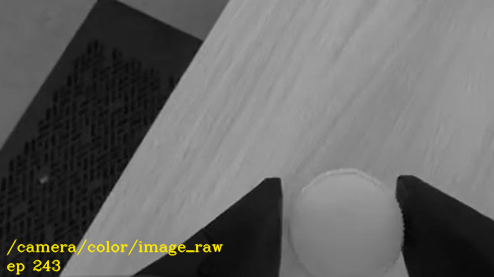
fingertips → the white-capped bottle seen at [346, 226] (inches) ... 0.7
